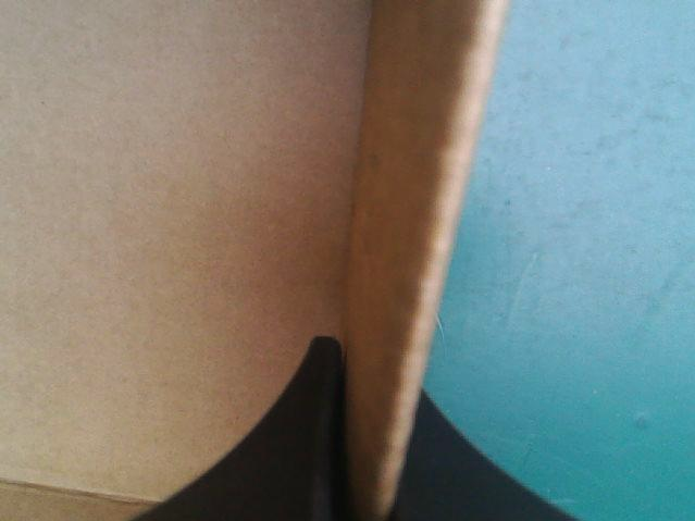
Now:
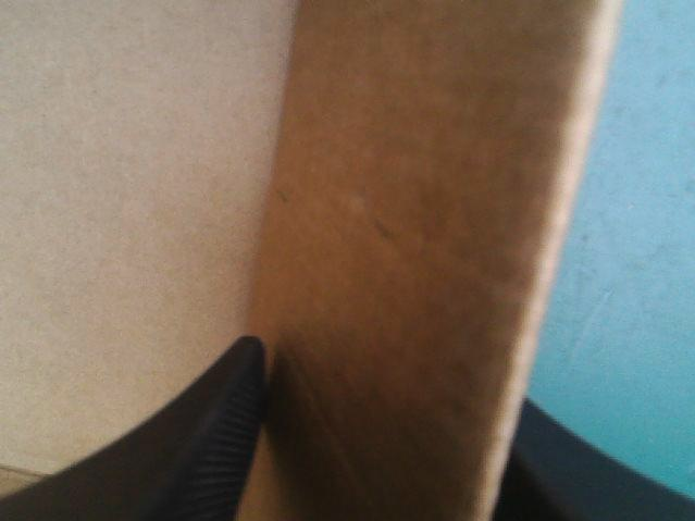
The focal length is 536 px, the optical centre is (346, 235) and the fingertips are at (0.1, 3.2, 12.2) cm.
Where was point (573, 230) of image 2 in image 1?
[495, 195]
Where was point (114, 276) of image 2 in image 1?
[86, 285]
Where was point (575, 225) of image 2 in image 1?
[497, 191]
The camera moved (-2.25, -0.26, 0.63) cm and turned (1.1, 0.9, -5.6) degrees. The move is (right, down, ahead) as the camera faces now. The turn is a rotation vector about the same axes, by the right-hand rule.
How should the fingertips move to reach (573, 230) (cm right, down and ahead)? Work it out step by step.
Same point in image 1: (495, 195)
Lens distortion: small
Corrected for the turn = (495, 195) rotated by (-1.1, -0.9, 5.6) degrees = (489, 220)
Parallax in x = 489 - 573 = -84 px
Pixels from centre = 489 - 346 = 143 px
Depth = (focal length * move right - pixels from centre * move ahead) / parallax = (536 * (-2.25) - 143 * 0.63) / (-84) = (-1206 - 90.09) / (-84) = -1296.09 / (-84) = 15.4 cm
Right of the camera = (x - centre x) * depth / focal length = (573 - 346) * 15.4 / 536 = 6.5 cm
Down from the camera = (y - centre y) * depth / focal length = (230 - 235) * 15.4 / 536 = -0.1 cm
Offset = (right, down, depth) - fingertips = (6.5, -0.1, 15.4) - (0.1, 3.2, 12.2) = (6.4, -3.3, 3.2) cm
Between the fingers? no
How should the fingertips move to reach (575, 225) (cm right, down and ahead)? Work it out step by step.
Same point in image 1: (497, 191)
Lens distortion: small
Corrected for the turn = (497, 191) rotated by (-1.1, -0.9, 5.6) degrees = (491, 216)
Parallax in x = 491 - 575 = -84 px
Pixels from centre = 491 - 346 = 145 px
Depth = (focal length * move right - pixels from centre * move ahead) / parallax = (536 * (-2.25) - 145 * 0.63) / (-84) = (-1206 - 91.35) / (-84) = -1297.35 / (-84) = 15.4 cm
Right of the camera = (x - centre x) * depth / focal length = (575 - 346) * 15.4 / 536 = 6.6 cm
Down from the camera = (y - centre y) * depth / focal length = (225 - 235) * 15.4 / 536 = -0.3 cm
Offset = (right, down, depth) - fingertips = (6.6, -0.3, 15.4) - (0.1, 3.2, 12.2) = (6.5, -3.5, 3.2) cm
Between the fingers? no
